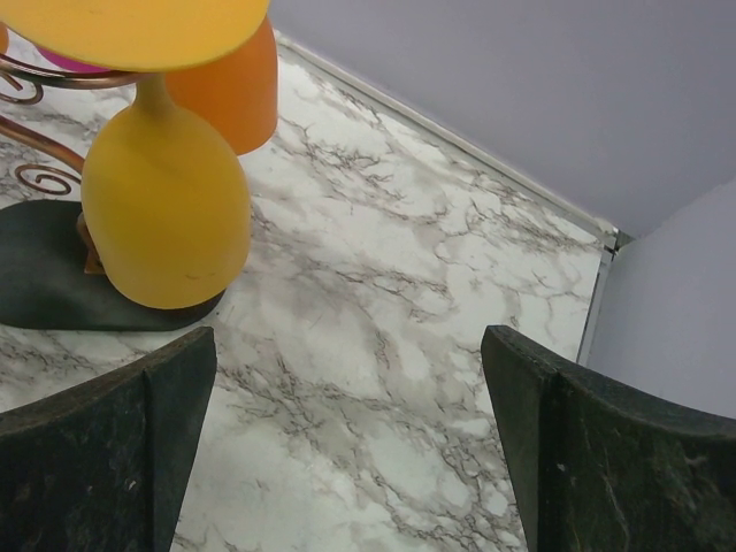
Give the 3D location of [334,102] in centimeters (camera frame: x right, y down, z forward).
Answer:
(-4.6, -22.3, 57.5)

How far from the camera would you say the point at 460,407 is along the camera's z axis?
1.503 feet

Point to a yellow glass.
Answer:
[167,219]

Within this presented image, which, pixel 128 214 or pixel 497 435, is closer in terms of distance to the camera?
pixel 128 214

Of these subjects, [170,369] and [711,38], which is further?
[711,38]

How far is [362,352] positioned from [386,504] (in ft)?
0.459

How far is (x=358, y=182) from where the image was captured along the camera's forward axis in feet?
1.757

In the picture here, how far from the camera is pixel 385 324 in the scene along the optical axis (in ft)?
1.551

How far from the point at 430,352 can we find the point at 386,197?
0.190m

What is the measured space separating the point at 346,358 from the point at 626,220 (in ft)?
1.427

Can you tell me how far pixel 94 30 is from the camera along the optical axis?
0.114 metres

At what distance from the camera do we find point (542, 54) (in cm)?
48.6

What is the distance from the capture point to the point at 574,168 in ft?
1.908

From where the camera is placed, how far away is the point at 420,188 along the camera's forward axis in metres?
0.556

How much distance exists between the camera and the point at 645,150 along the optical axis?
520mm

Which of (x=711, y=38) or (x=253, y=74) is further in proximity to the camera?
(x=711, y=38)

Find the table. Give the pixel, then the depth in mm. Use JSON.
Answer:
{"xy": [380, 288], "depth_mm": 488}

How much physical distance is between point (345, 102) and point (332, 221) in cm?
17.8

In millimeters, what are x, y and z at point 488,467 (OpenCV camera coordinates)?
(116, 185, 441)
